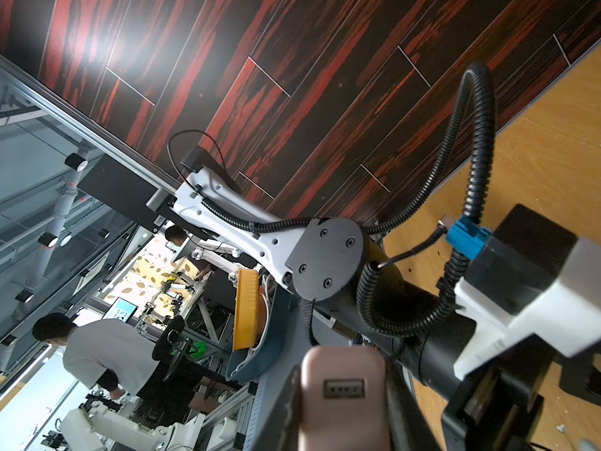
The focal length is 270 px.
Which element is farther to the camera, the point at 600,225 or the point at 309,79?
the point at 309,79

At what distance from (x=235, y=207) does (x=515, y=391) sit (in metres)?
0.266

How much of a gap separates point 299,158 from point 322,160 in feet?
0.195

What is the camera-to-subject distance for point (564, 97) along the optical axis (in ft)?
1.432

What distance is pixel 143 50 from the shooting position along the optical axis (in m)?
0.613

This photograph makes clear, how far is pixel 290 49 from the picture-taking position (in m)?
0.573

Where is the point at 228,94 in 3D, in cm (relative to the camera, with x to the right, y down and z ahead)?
(-15.5, -27.4, 63.5)

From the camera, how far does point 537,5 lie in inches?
18.66

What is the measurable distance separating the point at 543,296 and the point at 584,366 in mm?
73

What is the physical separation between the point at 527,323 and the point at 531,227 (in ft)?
0.117

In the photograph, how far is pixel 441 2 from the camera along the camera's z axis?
19.47 inches

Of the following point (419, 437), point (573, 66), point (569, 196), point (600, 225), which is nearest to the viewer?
point (419, 437)

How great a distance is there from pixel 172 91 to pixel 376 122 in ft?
1.536

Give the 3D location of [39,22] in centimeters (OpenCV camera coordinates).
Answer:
(-51.1, -37.7, 61.1)

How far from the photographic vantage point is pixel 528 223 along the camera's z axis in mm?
100

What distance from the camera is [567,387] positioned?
0.401ft

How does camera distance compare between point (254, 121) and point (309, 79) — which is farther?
point (254, 121)

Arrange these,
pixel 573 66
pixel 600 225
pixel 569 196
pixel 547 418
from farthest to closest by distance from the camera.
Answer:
pixel 573 66, pixel 569 196, pixel 600 225, pixel 547 418

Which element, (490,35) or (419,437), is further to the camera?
(490,35)

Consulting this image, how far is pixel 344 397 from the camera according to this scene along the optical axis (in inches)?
3.06

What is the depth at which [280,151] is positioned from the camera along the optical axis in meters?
0.689

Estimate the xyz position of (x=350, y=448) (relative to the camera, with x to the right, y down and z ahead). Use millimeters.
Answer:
(14, 57, 74)

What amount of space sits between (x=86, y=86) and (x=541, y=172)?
0.924 meters
